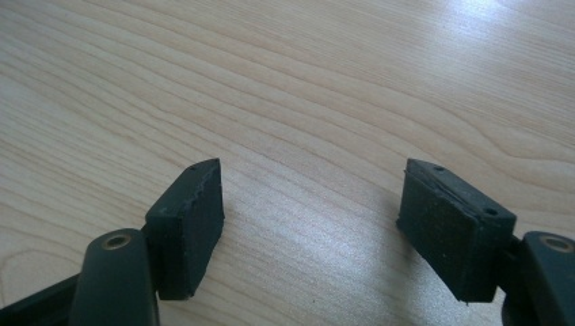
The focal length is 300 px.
| the surface at (16,294) camera depth | 0.098 meters |
| the surface at (522,227) depth estimate | 0.106 meters |
| estimated depth of the surface at (181,147) | 0.125 meters |
